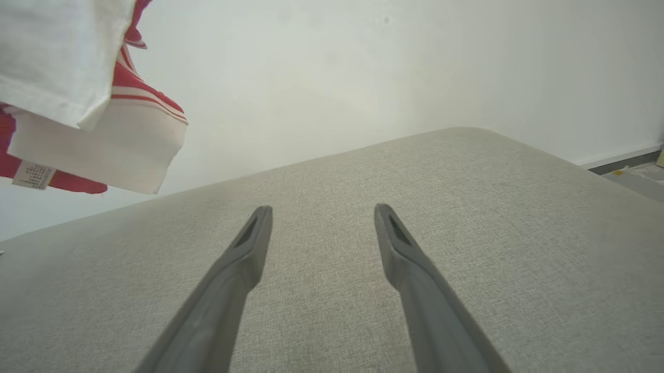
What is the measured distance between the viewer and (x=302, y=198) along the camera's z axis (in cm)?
32.8

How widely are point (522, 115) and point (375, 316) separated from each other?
2.424 ft

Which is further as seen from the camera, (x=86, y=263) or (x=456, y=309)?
(x=86, y=263)

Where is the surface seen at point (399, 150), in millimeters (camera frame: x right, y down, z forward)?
(108, -93, 423)

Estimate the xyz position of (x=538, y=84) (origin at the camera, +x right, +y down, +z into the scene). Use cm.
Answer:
(51.6, -31.0, 62.3)

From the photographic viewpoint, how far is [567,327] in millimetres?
155

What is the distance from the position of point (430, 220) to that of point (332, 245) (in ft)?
0.34

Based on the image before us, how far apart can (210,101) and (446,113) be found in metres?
0.56

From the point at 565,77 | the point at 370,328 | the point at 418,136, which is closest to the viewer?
the point at 370,328

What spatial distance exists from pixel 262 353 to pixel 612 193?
1.203 feet

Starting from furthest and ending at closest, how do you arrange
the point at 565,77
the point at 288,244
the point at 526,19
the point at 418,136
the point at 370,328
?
the point at 565,77, the point at 526,19, the point at 418,136, the point at 288,244, the point at 370,328

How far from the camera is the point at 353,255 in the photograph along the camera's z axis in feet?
0.76

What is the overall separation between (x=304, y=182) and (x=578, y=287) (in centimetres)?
30.8

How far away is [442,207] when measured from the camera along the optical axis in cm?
26.9

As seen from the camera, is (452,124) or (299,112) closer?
(299,112)

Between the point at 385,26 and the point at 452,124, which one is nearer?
the point at 385,26

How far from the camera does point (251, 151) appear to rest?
60.7cm

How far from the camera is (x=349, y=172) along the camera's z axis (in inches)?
14.70

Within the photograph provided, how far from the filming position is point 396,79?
0.57 m

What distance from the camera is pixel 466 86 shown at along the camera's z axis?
0.60 metres

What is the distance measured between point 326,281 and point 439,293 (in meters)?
0.15

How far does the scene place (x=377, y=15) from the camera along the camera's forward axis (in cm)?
50.9

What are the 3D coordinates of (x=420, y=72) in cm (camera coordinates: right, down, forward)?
(19.6, -30.5, 57.4)
